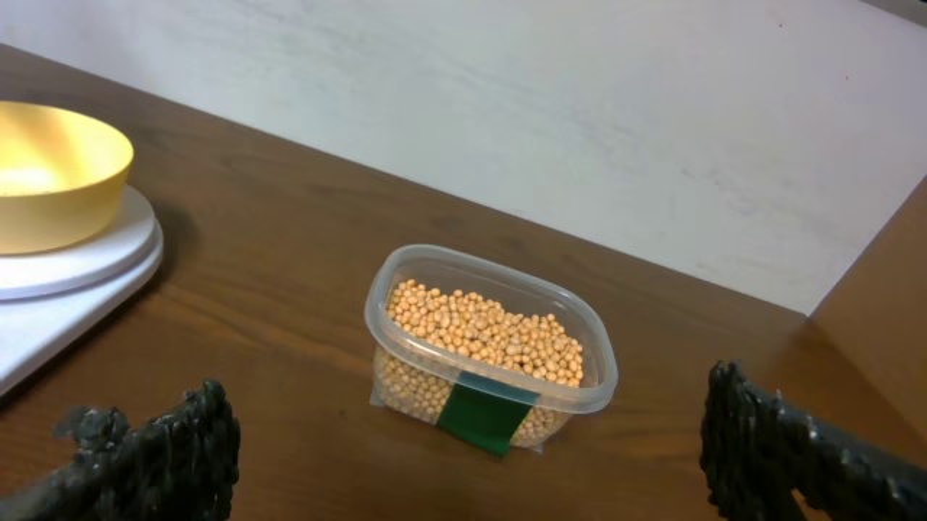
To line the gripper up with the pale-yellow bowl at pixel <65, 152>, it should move 0.267 metres left and 0.006 metres up.
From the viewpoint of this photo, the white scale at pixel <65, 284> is 0.262 metres away.
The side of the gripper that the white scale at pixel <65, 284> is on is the left.
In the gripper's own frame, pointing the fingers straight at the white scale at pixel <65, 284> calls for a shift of 0.222 metres left and 0.051 metres down.
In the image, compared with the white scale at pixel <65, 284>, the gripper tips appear lower.
